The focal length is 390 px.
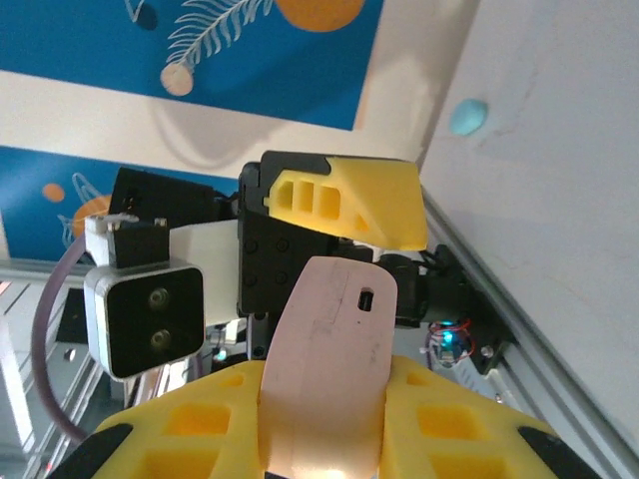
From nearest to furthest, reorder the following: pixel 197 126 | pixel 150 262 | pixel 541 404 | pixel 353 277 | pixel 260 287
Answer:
pixel 353 277, pixel 150 262, pixel 260 287, pixel 541 404, pixel 197 126

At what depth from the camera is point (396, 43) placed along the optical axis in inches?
25.22

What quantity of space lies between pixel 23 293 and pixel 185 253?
16.033ft

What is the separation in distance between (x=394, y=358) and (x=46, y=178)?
2.616ft

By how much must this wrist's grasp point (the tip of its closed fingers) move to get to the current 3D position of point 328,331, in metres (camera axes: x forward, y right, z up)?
(-0.011, 0.001, 0.014)

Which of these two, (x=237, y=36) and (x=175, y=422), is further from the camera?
(x=237, y=36)

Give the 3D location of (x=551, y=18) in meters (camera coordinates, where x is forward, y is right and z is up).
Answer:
(0.424, 0.258, 0.241)

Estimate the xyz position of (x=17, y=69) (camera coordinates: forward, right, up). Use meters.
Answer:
(0.604, -0.466, 0.263)

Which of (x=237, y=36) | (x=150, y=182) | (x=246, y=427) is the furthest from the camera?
(x=237, y=36)

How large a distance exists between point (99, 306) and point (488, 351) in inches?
16.65

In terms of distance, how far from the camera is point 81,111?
0.643 meters

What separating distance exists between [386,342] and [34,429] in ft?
17.517

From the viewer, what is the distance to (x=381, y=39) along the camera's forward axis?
635mm

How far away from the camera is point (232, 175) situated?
2.383 ft

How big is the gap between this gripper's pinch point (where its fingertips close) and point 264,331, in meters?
0.103

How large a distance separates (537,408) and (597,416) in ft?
0.218

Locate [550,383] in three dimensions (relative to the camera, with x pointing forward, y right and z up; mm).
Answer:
(372, 225, -140)

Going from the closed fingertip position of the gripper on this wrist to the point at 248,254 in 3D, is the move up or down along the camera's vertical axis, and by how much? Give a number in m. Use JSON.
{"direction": "up", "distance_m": 0.026}

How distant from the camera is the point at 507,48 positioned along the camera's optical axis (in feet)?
1.617

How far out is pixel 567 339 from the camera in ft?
1.171

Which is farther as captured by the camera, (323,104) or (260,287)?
(323,104)

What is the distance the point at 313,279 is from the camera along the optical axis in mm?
98

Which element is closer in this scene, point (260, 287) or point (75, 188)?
point (260, 287)

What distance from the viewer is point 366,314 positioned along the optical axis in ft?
0.286

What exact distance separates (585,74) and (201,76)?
53.0cm

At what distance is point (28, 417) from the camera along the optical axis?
398.9 centimetres

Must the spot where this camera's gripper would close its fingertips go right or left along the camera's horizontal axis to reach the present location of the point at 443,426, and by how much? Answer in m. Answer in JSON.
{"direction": "right", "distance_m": 0.022}
